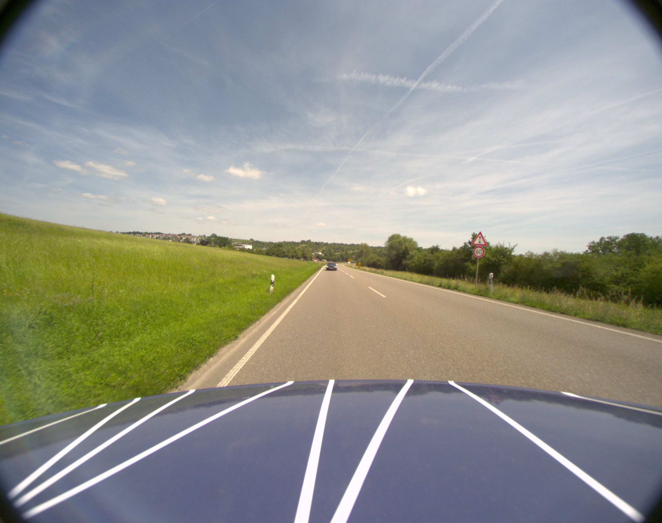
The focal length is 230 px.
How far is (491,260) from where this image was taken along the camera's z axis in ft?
138

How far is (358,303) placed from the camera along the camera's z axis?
9109mm

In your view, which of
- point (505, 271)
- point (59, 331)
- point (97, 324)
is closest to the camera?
point (59, 331)

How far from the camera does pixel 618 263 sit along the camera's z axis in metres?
27.1

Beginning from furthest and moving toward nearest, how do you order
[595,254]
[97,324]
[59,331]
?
[595,254], [97,324], [59,331]

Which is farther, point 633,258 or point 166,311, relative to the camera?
point 633,258

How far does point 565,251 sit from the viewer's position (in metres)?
33.4

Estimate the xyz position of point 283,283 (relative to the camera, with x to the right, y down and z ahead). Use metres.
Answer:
(-3.29, 1.30, 15.70)

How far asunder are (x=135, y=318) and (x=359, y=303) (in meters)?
6.75

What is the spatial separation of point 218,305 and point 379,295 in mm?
6959

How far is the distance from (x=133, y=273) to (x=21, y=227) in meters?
20.0

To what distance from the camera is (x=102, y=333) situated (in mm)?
4590

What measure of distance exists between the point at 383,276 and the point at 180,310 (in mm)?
21614

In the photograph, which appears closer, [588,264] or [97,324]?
[97,324]

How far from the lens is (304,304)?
9.04 metres

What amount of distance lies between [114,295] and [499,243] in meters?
52.1

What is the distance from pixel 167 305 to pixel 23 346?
10.0ft

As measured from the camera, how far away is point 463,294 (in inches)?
436

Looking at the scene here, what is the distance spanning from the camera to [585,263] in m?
27.7

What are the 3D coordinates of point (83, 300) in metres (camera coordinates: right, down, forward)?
(-6.27, 0.92, 5.85)

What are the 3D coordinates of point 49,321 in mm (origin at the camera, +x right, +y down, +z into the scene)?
(-5120, 1046, 4209)

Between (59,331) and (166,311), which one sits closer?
(59,331)

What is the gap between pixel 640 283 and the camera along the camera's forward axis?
947 inches
